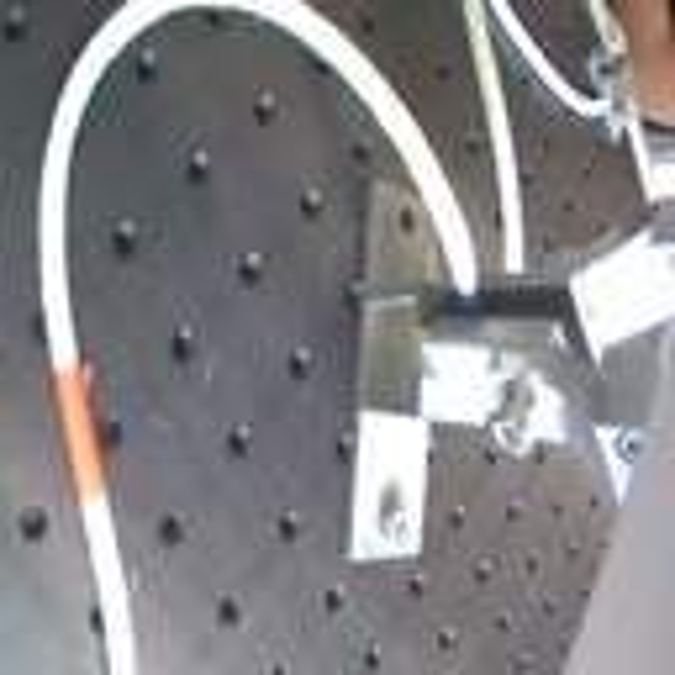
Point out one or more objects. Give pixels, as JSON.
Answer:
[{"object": "fixture", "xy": [392, 398]}, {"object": "cable", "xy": [92, 503]}]

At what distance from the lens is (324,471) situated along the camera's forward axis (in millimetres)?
160

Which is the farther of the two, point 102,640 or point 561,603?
point 561,603

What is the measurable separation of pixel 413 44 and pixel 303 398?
0.102m

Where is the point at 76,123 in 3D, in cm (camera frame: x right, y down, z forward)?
(-6.0, -3.7, 11.7)

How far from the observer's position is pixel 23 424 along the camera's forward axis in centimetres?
11.3

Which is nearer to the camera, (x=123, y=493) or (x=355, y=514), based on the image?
(x=123, y=493)

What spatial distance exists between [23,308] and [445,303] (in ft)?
0.346

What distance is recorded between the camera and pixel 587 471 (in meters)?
0.247

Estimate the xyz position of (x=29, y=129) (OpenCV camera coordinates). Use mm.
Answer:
(-71, -37, 114)

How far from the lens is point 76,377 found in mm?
116

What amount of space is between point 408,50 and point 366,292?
0.227ft

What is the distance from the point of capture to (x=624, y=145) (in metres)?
0.282

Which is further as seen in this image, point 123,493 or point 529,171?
point 529,171

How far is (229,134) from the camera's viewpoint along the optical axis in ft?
0.473

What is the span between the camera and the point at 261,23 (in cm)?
15.0

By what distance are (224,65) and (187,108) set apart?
15 mm

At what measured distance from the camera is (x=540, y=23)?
9.23 inches
